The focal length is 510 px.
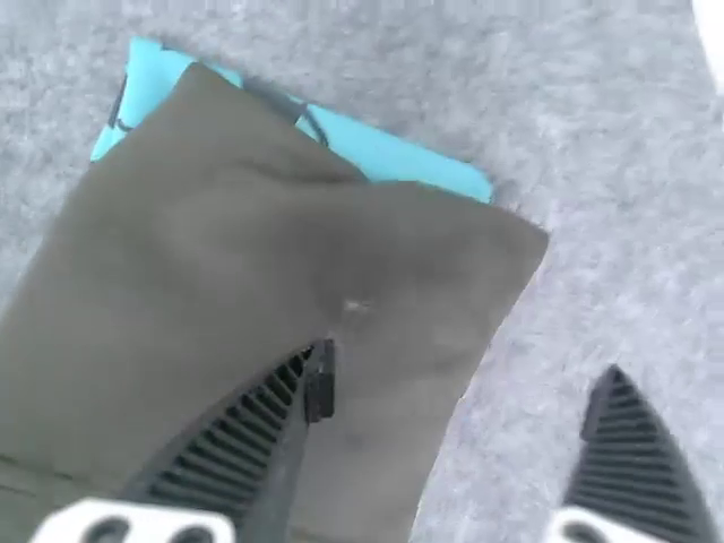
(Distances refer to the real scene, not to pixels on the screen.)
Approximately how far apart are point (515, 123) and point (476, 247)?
74 mm

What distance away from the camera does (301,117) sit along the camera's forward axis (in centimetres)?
20.2

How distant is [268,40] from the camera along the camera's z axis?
0.21 m

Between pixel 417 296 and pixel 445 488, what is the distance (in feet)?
0.31

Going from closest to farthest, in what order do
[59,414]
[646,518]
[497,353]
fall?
[646,518] < [59,414] < [497,353]

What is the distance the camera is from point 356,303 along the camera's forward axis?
0.21m

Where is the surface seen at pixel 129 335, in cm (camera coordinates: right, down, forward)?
(-8.5, 2.2, 17.9)

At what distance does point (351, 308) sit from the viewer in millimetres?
208

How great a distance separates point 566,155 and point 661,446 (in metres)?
0.20

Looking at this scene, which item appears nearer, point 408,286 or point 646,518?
point 646,518

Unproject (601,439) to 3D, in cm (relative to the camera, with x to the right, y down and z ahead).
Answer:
(4.3, 3.2, 9.7)

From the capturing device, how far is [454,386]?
22.3cm

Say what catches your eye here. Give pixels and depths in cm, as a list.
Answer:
- teal shirt (385, 153): 21.2 cm
- olive shirt (259, 306): 19.4 cm

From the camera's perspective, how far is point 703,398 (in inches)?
11.37

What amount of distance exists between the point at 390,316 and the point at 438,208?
49mm

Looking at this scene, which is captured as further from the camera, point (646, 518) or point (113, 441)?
point (113, 441)

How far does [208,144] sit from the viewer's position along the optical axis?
18.7cm

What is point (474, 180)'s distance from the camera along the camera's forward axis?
227 millimetres
